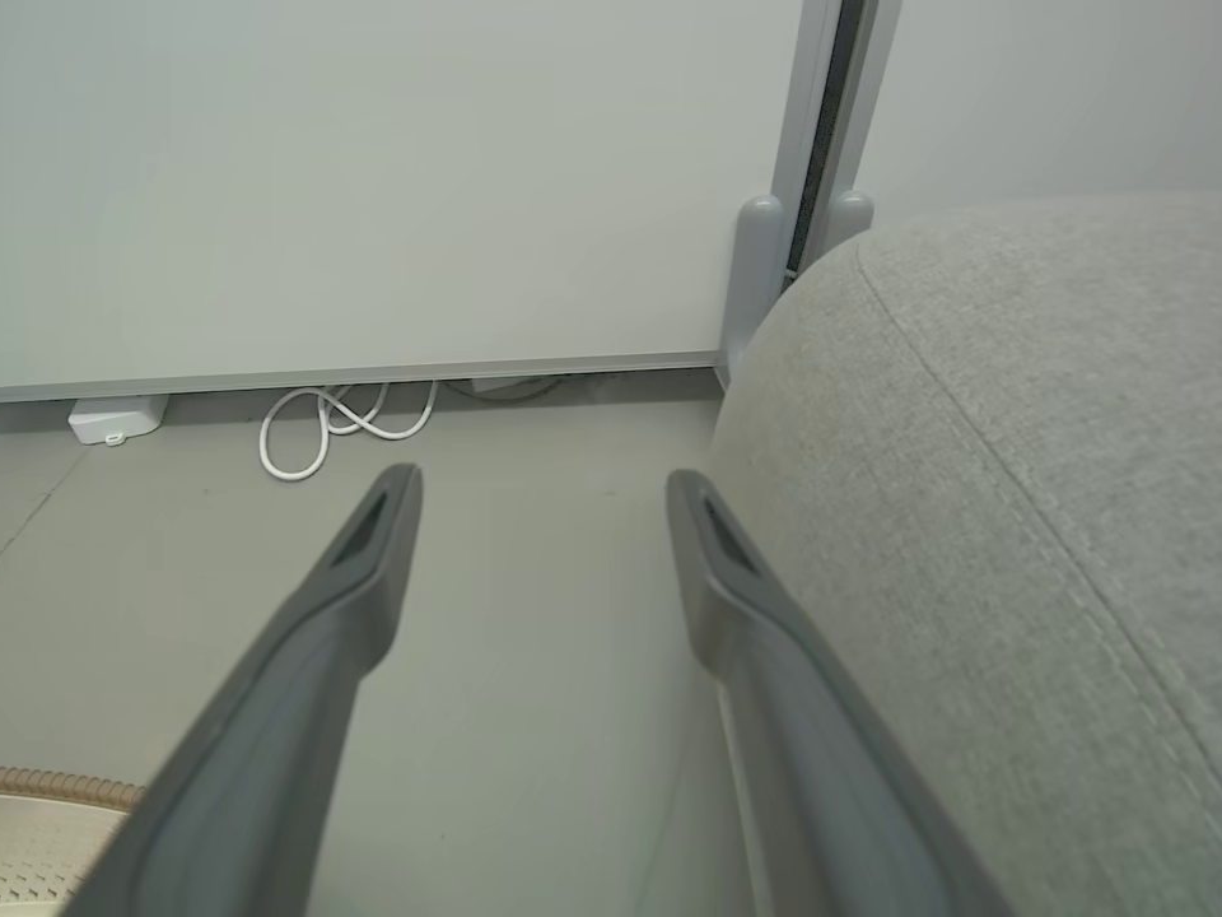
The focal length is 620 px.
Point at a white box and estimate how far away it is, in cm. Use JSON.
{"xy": [116, 418], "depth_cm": 71.8}
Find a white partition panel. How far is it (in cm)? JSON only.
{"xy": [313, 178], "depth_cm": 53.6}
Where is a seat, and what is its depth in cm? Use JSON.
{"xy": [1074, 446], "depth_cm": 15.6}
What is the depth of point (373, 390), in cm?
76.9
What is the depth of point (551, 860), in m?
0.392
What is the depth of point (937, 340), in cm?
20.7
